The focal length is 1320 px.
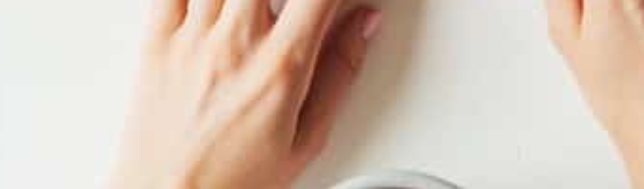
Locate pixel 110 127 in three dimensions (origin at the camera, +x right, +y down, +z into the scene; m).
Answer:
(-0.11, 0.02, 0.73)

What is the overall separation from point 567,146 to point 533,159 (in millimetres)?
20

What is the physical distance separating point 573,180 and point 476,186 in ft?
0.17

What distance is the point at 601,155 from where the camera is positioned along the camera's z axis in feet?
2.31

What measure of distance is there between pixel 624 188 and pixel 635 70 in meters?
0.07

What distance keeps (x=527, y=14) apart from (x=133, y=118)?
0.22 meters

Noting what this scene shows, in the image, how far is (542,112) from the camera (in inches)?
27.8

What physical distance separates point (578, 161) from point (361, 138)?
118 millimetres

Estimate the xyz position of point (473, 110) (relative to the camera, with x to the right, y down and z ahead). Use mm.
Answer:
(81, 9, 707)

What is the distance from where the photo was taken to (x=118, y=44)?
73cm

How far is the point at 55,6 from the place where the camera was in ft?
2.39

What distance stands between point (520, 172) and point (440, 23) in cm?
9

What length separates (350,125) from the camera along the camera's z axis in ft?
2.35

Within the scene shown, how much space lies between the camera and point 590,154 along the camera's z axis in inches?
27.7

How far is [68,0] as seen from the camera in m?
0.73

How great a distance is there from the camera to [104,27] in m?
0.73

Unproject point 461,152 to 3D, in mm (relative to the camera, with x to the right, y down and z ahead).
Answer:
(75, 31, 705)

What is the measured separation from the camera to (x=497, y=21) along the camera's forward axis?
0.71m
